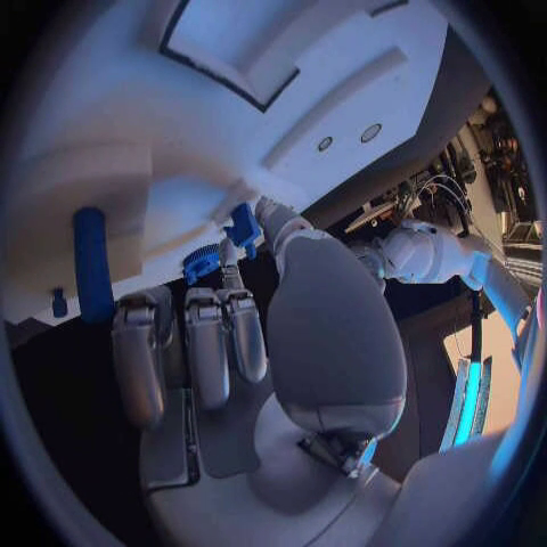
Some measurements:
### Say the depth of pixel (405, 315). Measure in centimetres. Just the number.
200.5

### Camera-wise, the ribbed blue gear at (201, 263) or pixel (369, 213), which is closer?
ribbed blue gear at (201, 263)

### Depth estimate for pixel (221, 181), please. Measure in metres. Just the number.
0.099

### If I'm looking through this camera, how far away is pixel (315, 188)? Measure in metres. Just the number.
0.174

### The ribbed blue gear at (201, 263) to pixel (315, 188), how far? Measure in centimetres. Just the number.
16.8

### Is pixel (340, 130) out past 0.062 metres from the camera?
Yes

